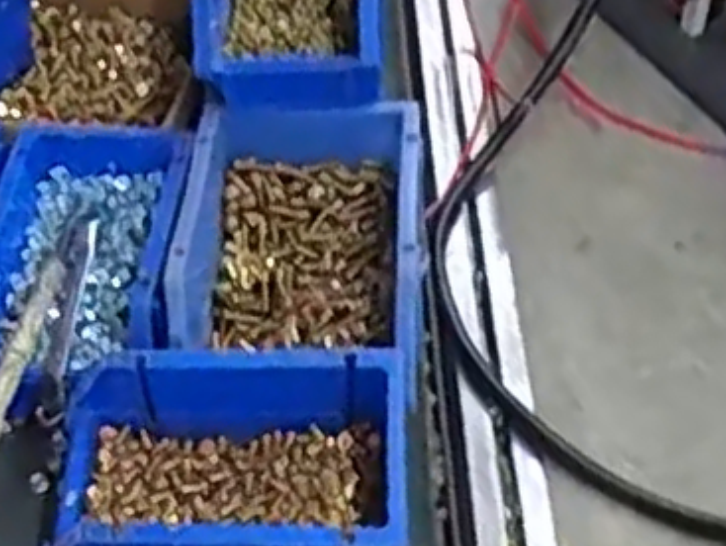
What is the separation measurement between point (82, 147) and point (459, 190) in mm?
235

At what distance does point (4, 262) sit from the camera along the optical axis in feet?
2.058

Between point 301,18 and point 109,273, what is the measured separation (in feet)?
0.641

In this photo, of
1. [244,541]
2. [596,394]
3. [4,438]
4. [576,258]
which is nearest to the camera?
[244,541]

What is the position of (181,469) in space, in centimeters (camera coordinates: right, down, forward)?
(-8.7, 9.4, 56.2)

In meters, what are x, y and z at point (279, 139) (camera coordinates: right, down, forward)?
(-0.047, -0.074, 0.675)

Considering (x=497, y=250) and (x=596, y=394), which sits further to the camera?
(x=497, y=250)

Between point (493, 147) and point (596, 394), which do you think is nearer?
point (596, 394)

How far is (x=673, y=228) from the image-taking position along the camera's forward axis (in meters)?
0.740

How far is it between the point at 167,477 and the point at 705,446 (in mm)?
277

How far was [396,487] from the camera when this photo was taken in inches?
19.55

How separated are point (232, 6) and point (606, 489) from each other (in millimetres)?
356

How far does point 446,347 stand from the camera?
66.0cm

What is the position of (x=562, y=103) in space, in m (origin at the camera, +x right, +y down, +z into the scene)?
(0.131, -0.110, 0.813)

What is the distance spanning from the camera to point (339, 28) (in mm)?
709

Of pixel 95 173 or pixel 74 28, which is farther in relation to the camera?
pixel 74 28

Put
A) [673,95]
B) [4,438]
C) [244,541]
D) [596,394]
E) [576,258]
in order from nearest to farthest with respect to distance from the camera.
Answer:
[244,541], [4,438], [596,394], [576,258], [673,95]

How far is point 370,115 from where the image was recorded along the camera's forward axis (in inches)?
26.48

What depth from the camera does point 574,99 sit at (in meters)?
0.814

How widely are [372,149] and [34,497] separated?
267 millimetres

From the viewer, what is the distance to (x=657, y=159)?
781 millimetres

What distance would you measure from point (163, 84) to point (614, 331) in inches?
12.24

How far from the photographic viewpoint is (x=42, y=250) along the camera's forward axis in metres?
0.654
